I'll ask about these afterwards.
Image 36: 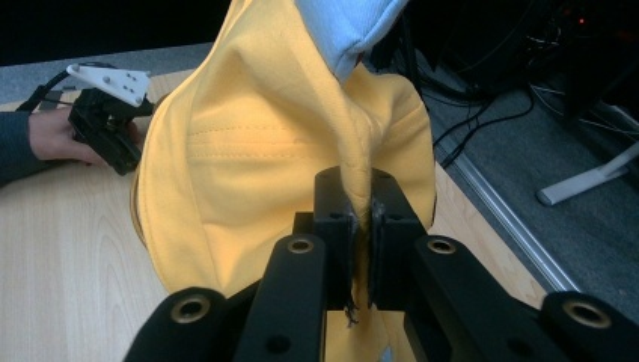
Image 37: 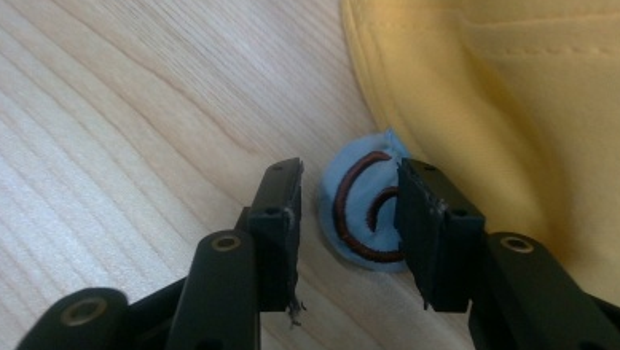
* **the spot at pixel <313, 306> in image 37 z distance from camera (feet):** 0.4
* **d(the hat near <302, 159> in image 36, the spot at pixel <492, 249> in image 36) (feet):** 1.4
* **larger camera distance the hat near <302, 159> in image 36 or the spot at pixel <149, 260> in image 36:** spot at pixel <149, 260> in image 36
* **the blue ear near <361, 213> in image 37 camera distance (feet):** 0.4
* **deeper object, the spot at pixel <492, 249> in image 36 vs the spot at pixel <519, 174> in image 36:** spot at pixel <519, 174> in image 36
